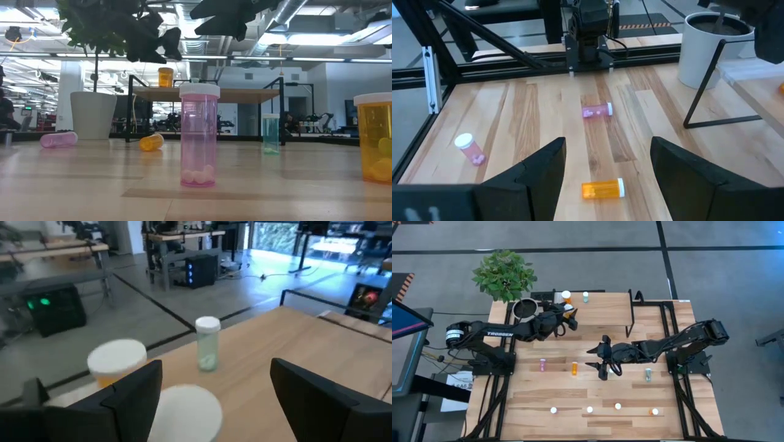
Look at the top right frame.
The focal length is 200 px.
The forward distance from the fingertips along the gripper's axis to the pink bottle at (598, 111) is 29.3 centimeters.
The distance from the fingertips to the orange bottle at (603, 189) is 20.5 centimeters.
